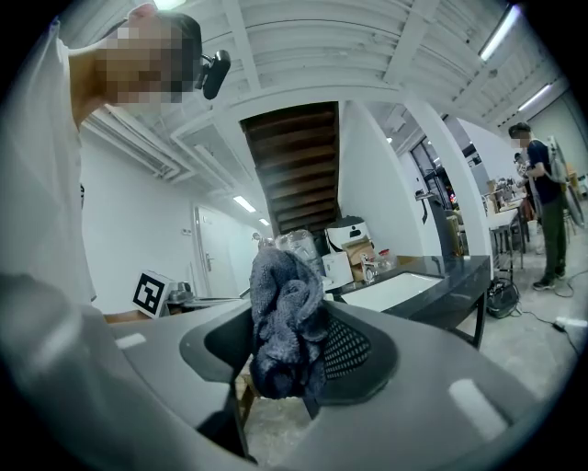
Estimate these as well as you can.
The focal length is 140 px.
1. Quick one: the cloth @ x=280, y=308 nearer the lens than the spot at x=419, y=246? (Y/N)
Y
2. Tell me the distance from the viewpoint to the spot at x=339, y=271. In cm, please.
134.6
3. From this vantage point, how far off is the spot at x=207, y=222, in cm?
246.4
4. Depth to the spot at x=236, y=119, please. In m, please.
1.230
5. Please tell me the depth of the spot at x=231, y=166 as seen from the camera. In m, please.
2.182
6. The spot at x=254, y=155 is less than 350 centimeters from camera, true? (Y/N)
Y
